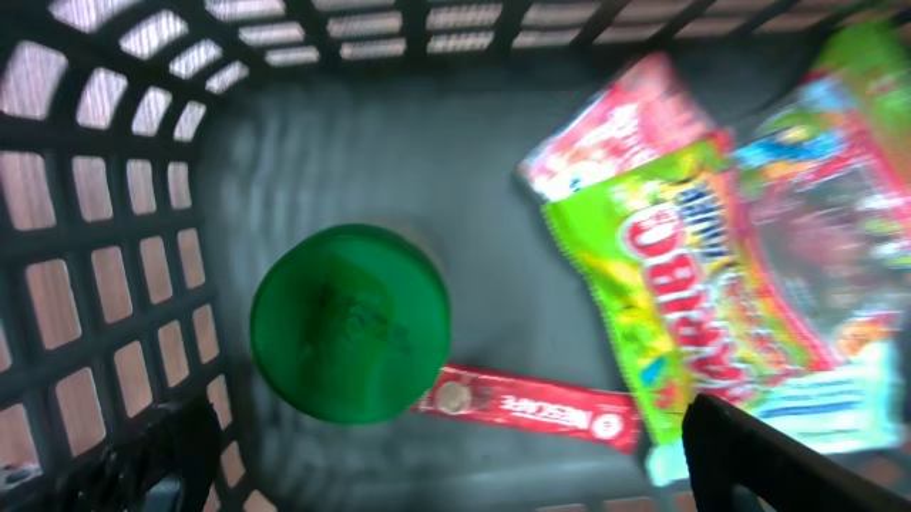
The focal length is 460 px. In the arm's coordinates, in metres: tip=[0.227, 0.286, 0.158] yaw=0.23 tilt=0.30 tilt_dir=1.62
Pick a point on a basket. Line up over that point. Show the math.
Basket: at (222, 125)
Going straight down, the gripper lands at: (443, 333)
Gap right in the image: about -0.100 m
Gap up in the image: about 0.075 m
Image right, in the arm's axes = (cos(yaw), sin(yaw)) = (cos(0.23), sin(0.23)) = (0.974, 0.228)
Image up, in the arm's axes = (-sin(yaw), cos(yaw)) = (-0.228, 0.974)
Move = gap right * image right + gap up * image up = -0.100 * (0.974, 0.228) + 0.075 * (-0.228, 0.974) = (-0.115, 0.050) m
Target = tip + move = (0.227, 0.286) + (-0.115, 0.050) = (0.112, 0.336) m
Distance to move = sqrt((-0.115)^2 + 0.050^2) = 0.125 m
Lined up already (within 0.02 m)? 0.125 >= 0.02, so no
